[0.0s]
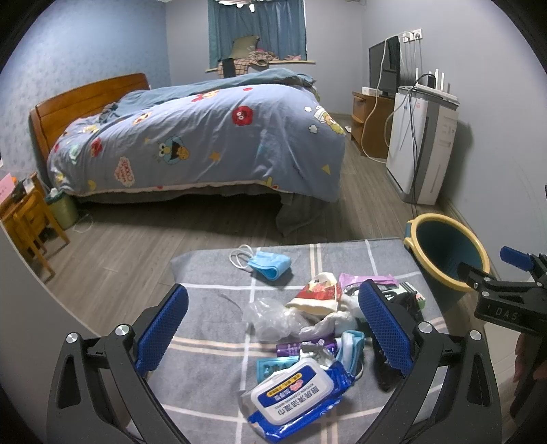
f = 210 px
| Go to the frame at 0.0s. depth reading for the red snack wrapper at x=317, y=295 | 32.2 cm |
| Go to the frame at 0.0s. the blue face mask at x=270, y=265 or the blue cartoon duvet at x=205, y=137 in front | the blue face mask |
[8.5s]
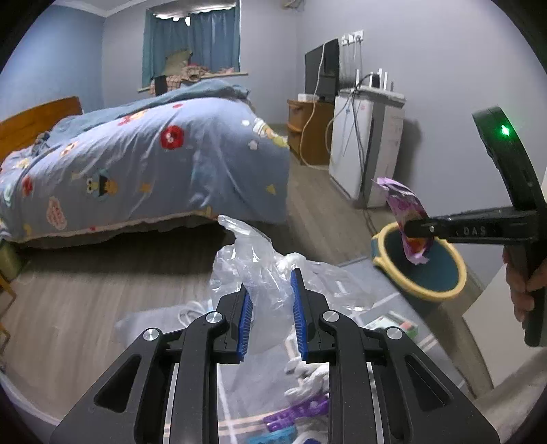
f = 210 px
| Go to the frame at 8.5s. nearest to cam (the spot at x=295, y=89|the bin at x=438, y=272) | the bin at x=438, y=272 |
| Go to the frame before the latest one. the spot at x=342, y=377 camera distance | 20.7 cm |
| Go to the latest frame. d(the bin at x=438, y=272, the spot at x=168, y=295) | 83.2 cm |
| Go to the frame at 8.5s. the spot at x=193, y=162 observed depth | 55.5 cm |
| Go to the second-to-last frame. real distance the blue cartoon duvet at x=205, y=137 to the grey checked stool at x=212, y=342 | 66.2 cm |
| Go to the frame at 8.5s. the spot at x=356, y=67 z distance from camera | 108.5 cm |
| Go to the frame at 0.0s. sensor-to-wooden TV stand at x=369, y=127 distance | 133.4 cm |
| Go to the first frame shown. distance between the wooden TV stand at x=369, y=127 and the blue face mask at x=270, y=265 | 144.5 cm |
